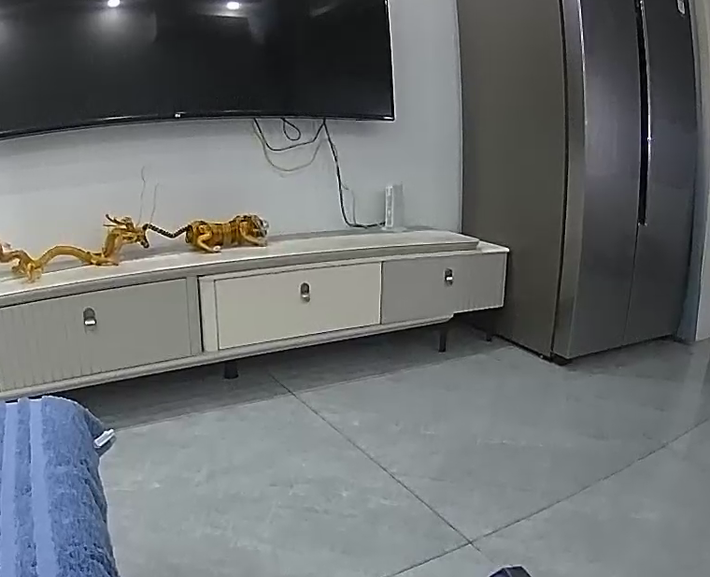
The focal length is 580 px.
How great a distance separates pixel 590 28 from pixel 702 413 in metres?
1.297

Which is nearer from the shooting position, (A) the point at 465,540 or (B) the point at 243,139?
(A) the point at 465,540

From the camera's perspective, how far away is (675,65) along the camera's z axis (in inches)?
78.76

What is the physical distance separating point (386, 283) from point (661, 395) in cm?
104.3

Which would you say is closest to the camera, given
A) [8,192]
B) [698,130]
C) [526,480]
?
[526,480]

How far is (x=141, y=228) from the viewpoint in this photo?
5.118 feet

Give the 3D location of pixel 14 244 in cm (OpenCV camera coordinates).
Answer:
(-96.6, -16.6, 146.0)

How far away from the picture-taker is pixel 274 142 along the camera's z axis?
1.848 meters

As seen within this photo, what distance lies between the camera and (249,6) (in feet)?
5.372

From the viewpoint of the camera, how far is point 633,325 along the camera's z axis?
215.1 cm

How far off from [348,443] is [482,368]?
704 mm

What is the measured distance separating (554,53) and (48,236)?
5.666 ft

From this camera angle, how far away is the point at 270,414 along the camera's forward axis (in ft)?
4.940

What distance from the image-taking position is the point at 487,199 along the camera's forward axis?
2.199m

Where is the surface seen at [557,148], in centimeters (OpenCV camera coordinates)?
(70.2, -49.9, 186.4)

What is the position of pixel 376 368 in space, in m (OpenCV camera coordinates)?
(0.069, 0.257, 1.851)

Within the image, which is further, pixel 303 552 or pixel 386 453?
pixel 386 453

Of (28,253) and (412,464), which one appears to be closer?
(412,464)

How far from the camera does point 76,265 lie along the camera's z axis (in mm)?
1462

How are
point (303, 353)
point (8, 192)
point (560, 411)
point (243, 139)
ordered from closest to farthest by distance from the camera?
point (8, 192)
point (560, 411)
point (243, 139)
point (303, 353)

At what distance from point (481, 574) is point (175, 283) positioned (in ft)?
3.399

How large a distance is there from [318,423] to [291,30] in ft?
3.999

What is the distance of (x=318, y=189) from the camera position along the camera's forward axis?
6.466 feet
